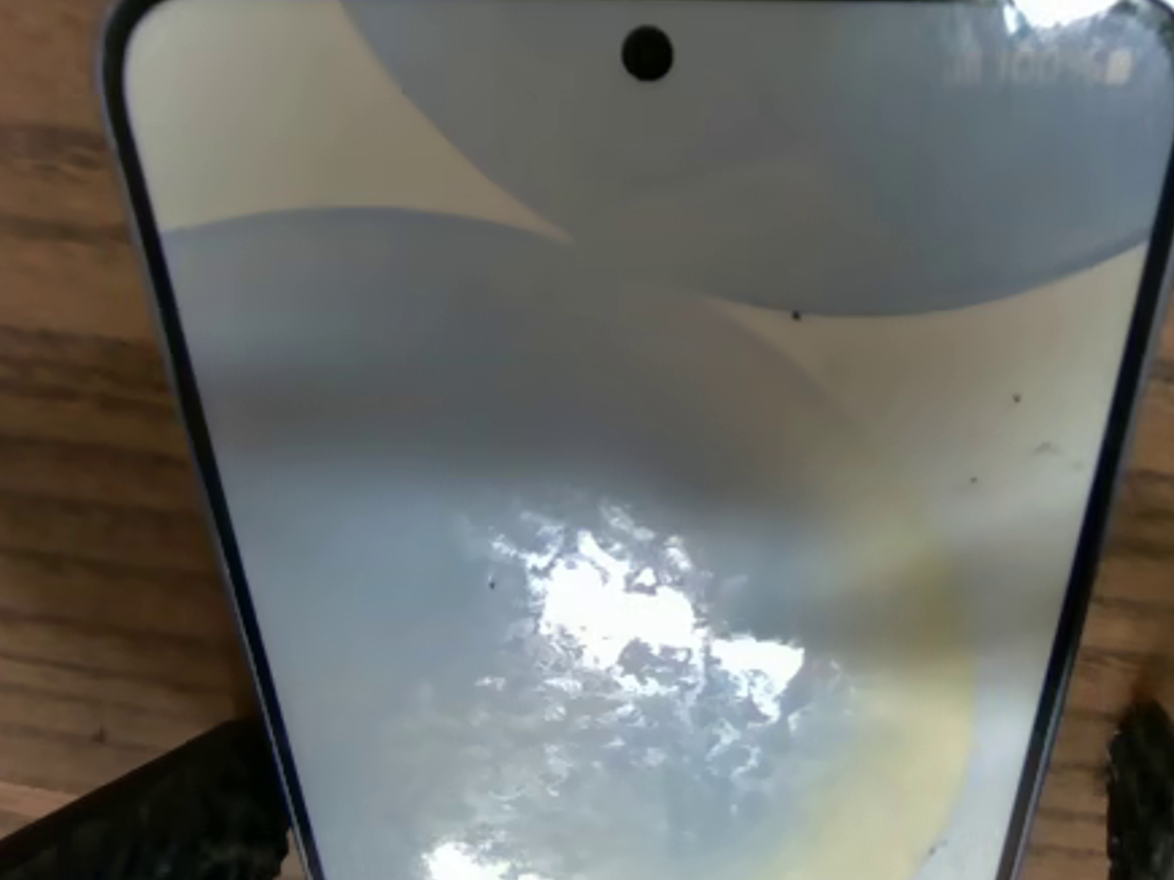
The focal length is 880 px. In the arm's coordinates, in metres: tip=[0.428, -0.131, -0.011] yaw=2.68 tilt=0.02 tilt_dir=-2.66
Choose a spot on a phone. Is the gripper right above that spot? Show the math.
Phone: at (659, 260)
Going straight down, the gripper lands at: (697, 762)
Gap right in the picture ≈ -0.004 m
Gap up in the picture ≈ 0.055 m
Picture right, in the arm's axes = (cos(yaw), sin(yaw)) = (cos(2.68), sin(2.68)) = (-0.895, 0.445)
Picture up, in the arm's axes = (-sin(yaw), cos(yaw)) = (-0.445, -0.895)
Move = gap right × picture right + gap up × picture up = -0.004 × (-0.895, 0.445) + 0.055 × (-0.445, -0.895) = (-0.021, -0.051) m
New position = tip + move = (0.428, -0.131) + (-0.021, -0.051) = (0.407, -0.182) m
Distance to move = √((-0.021)² + (-0.051)²) = 0.055 m
Lined up (within 0.02 m)? 0.055 ≥ 0.02, so no
